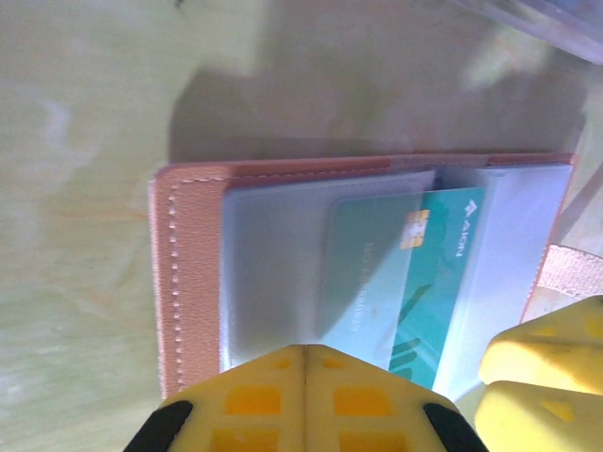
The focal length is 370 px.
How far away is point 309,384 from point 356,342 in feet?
0.131

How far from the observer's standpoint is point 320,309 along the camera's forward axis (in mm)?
95

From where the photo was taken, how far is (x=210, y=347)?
0.086m

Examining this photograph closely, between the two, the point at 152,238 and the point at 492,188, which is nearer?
the point at 152,238

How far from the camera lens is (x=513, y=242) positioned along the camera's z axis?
5.40 inches

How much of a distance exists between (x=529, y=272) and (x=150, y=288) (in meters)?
0.146

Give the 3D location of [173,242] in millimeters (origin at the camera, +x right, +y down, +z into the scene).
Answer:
(-26, 3, 75)

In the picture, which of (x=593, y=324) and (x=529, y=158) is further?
(x=529, y=158)

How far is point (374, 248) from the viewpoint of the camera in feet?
0.327

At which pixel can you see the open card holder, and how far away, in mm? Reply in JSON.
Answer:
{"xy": [189, 283], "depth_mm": 79}

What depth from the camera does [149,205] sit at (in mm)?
73

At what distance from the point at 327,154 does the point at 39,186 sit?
0.059 meters

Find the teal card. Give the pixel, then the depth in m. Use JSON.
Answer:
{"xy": [424, 273], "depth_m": 0.115}

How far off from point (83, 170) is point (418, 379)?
121 mm

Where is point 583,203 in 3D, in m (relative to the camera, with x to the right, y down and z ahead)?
(0.137, -0.011, 0.177)

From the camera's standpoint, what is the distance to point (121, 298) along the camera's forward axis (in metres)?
0.076

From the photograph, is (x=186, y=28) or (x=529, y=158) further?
(x=529, y=158)

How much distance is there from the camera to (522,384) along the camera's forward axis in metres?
0.082

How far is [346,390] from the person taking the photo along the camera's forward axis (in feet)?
0.230
